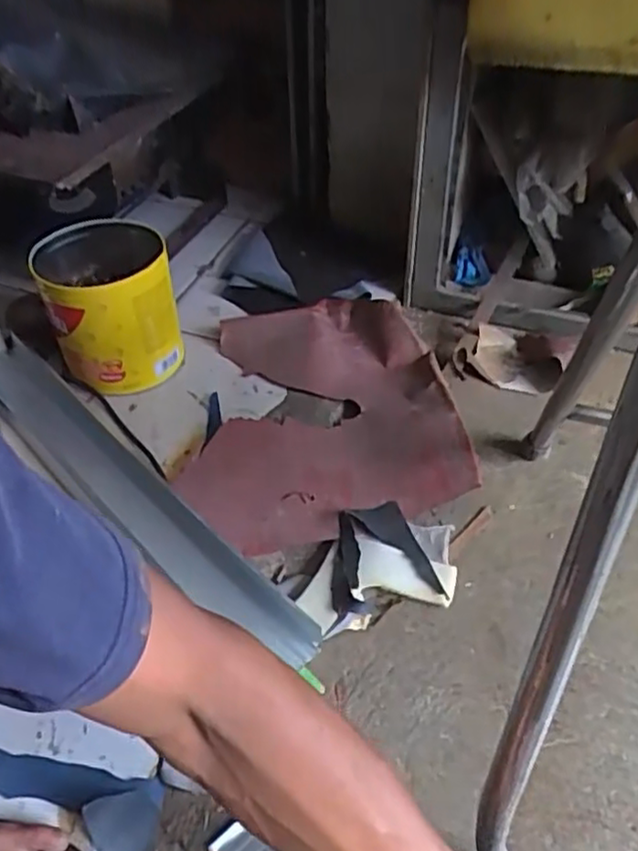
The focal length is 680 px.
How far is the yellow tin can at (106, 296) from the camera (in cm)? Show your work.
Edge pixels: (83, 221), (148, 389)
Physical span ≈ 21.8 cm
Span in the image = √((148 - 83)² + (389 - 221)²) = 180 px
Distance from the camera = focal length × physical span / span in the image = 680 × 21.8 / 180 = 82.4 cm
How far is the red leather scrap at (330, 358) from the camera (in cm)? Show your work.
Edge pixels: (171, 483), (479, 483)
Physical span ≈ 37.0 cm
Span in the image = 479 - 171 = 308 px
Distance from the camera = focal length × physical span / span in the image = 680 × 37.0 / 308 = 81.7 cm
